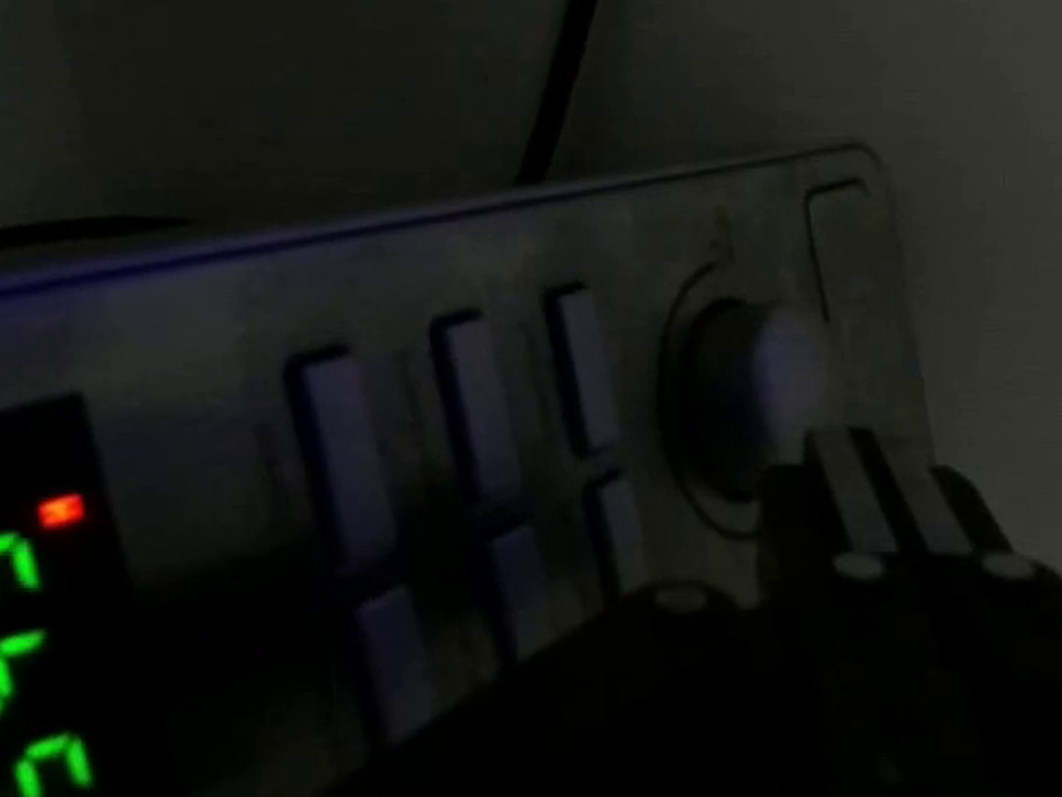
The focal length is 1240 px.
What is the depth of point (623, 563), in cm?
18.1
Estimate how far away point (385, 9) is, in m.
0.359
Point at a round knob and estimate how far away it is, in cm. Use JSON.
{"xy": [757, 365], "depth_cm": 19.6}
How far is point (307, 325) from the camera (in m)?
0.139
